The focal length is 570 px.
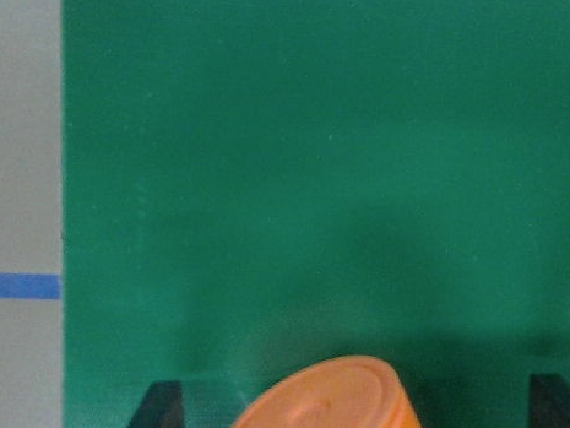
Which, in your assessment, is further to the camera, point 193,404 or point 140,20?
point 193,404

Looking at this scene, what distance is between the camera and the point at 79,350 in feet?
0.499

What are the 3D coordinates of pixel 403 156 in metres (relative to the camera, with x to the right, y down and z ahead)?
(0.030, -0.014, 0.142)

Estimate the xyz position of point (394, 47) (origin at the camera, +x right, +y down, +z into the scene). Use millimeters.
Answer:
(26, -40, 136)

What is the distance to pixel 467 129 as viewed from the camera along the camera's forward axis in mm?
140

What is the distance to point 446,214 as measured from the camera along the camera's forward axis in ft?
0.475

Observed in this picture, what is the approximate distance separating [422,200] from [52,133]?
14.0 cm

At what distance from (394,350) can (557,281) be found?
4.7 centimetres

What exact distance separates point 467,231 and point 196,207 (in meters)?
0.070

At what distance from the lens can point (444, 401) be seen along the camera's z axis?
0.513 feet

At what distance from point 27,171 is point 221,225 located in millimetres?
106

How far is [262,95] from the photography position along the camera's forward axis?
0.138 m

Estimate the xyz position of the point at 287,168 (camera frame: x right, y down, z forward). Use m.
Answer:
(0.001, -0.011, 0.143)

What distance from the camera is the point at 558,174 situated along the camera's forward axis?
0.142m

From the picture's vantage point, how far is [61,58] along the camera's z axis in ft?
0.446

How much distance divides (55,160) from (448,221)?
0.145 m

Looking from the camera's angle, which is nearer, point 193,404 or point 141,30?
point 141,30

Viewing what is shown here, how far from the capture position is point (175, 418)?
0.467ft

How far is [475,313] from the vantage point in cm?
15.1

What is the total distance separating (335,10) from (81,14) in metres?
0.060
